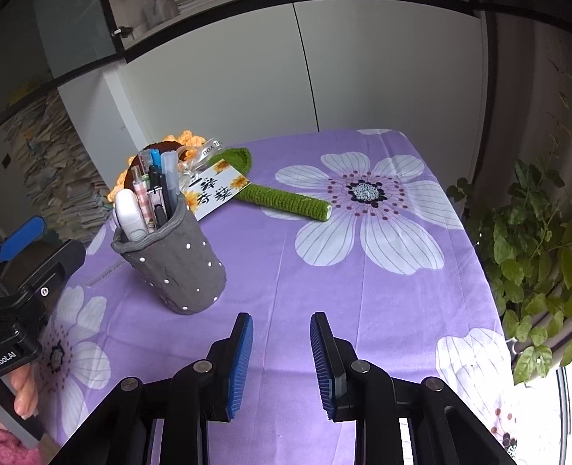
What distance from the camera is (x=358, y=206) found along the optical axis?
292 millimetres

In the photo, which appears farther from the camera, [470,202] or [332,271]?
[470,202]

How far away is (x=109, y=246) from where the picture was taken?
0.348 m

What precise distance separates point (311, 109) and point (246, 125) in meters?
0.192

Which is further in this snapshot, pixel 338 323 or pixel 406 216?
pixel 406 216

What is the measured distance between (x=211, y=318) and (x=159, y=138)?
72.1 cm

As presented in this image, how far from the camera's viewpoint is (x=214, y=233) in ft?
1.005

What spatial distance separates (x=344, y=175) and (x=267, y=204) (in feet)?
0.401

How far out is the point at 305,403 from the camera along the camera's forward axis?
0.148 meters

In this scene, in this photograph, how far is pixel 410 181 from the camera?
1.010 feet

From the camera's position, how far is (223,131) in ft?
2.274

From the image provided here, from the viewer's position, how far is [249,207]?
1.088 feet

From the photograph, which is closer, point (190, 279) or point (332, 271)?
point (190, 279)

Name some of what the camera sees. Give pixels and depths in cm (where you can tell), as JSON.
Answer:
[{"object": "green stem", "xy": [285, 201], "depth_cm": 29.2}, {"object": "white correction tape", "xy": [130, 217], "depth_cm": 15.3}, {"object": "leafy plant", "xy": [547, 241]}, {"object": "grey clay pen holder", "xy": [180, 270], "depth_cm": 18.8}, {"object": "printed card", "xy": [216, 193], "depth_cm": 32.3}, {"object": "purple flowered tablecloth", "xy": [285, 270], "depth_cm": 24.3}]

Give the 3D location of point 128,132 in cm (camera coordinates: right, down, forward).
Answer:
(-48.5, -32.3, 61.7)

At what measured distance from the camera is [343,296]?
8.25 inches

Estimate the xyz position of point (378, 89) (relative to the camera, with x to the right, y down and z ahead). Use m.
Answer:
(0.250, -0.393, 0.562)

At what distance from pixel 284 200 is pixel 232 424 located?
239 millimetres
